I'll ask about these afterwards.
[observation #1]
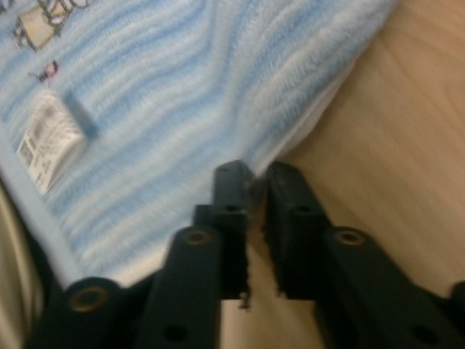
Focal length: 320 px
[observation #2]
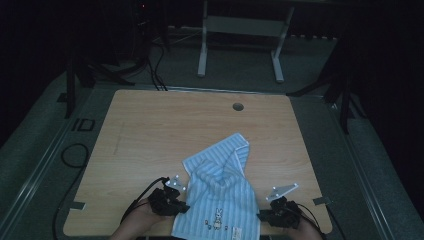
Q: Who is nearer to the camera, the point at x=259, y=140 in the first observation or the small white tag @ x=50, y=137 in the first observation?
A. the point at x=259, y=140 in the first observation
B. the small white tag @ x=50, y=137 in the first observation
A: A
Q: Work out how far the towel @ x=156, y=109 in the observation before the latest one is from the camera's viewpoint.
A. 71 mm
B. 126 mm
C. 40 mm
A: B
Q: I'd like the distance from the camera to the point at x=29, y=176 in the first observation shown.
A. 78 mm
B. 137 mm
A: B
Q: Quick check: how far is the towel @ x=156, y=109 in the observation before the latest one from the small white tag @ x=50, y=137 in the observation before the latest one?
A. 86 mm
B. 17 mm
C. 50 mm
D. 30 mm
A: C
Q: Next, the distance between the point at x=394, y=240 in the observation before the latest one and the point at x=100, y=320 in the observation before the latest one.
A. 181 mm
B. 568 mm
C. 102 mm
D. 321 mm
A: C
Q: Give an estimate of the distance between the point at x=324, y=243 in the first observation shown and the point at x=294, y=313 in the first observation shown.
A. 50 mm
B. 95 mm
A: A
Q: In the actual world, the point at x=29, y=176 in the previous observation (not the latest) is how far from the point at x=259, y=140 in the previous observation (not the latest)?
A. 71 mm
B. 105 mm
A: B
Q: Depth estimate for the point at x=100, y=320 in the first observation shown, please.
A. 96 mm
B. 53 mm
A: B
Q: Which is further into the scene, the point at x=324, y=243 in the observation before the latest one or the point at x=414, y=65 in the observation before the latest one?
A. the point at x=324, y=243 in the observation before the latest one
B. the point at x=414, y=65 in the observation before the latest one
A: B
